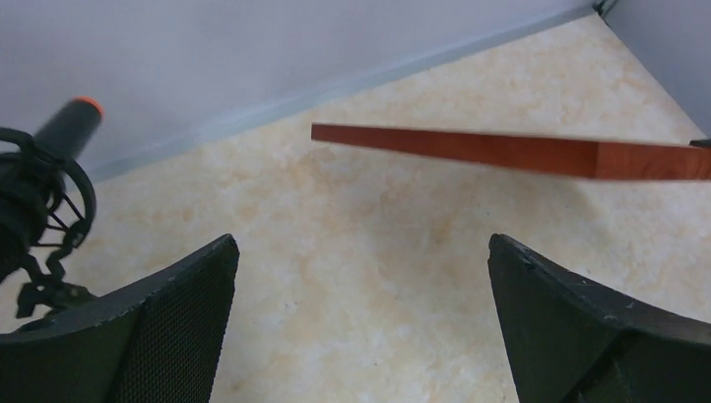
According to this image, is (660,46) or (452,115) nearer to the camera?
(452,115)

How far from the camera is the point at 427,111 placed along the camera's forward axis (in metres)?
0.674

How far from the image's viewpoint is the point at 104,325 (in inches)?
2.96

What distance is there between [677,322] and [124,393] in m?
0.102

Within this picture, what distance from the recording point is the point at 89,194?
28.3 centimetres

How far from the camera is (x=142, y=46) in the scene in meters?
0.443

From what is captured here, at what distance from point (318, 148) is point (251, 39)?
179 millimetres

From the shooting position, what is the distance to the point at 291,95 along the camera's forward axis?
63.3 cm

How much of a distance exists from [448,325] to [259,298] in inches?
9.47

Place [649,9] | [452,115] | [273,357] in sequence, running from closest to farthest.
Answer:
[273,357], [452,115], [649,9]

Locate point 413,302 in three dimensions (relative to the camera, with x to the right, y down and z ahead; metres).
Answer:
(0.074, 0.129, 0.551)

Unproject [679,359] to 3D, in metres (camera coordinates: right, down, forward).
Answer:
(0.045, 0.022, 0.057)

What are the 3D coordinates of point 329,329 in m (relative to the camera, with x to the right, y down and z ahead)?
(-0.032, 0.156, 0.524)

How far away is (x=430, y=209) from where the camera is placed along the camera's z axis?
1.987 ft

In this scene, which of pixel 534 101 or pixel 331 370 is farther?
pixel 534 101

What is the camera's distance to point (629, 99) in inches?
29.28

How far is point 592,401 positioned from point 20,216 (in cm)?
30.3

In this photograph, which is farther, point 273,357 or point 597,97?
point 597,97

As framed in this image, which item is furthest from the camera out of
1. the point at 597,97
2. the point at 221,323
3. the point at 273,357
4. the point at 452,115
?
the point at 597,97

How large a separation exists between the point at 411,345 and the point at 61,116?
1.441ft

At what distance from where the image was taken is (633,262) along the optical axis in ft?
2.017

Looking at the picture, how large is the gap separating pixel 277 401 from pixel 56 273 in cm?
27.8

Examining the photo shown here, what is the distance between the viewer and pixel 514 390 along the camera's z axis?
521 millimetres
